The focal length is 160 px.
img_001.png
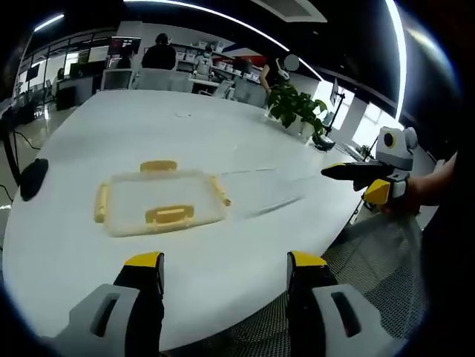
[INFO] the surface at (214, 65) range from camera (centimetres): 432.7
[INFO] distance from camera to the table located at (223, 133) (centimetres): 49.7
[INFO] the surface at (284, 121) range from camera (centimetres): 79.9
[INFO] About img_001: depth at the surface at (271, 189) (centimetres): 32.6
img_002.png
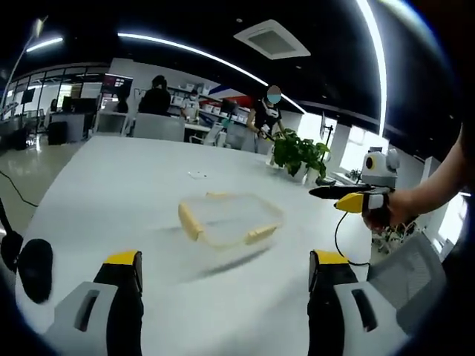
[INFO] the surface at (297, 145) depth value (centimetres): 81.1
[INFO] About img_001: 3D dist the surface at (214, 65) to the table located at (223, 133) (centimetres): 541.4
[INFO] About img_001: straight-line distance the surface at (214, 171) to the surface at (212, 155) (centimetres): 6.3
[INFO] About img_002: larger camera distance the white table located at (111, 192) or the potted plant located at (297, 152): potted plant
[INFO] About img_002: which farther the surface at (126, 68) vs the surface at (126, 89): surface at (126, 68)
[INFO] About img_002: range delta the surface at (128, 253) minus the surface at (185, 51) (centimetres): -310.1
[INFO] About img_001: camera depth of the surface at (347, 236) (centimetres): 28.8
